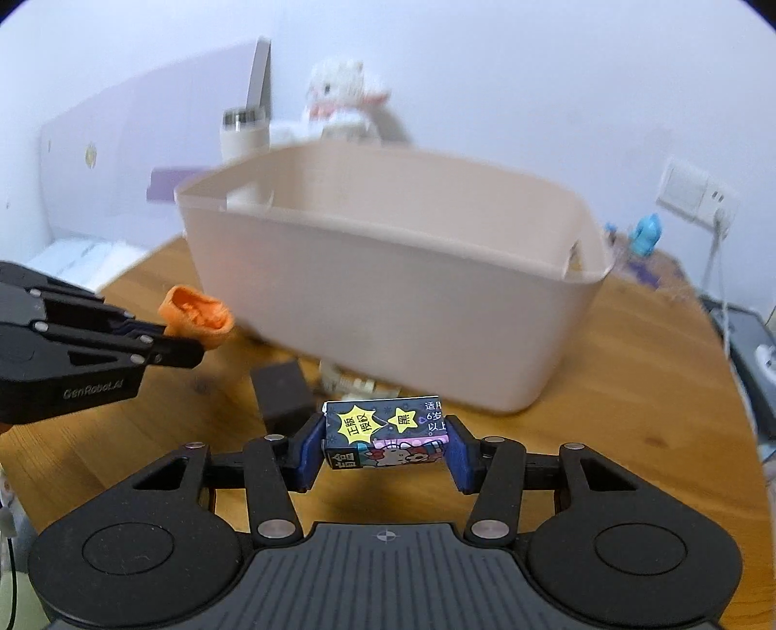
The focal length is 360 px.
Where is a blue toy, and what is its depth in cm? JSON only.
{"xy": [645, 237], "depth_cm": 46.7}
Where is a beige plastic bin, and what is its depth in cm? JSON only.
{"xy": [405, 265], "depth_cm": 17.2}
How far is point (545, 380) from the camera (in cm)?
21.2
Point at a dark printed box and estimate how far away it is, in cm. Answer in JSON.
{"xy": [392, 432], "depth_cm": 12.8}
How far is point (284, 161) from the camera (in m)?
0.335
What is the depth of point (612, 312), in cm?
34.9
